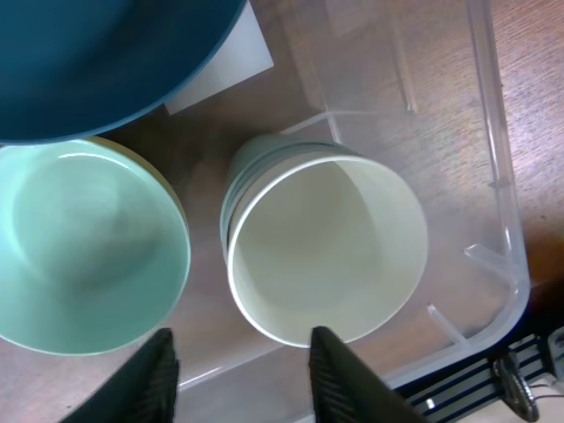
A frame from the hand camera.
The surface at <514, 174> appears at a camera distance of 31cm.
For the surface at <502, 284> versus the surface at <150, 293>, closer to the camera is the surface at <150, 293>.
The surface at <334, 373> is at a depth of 7cm.
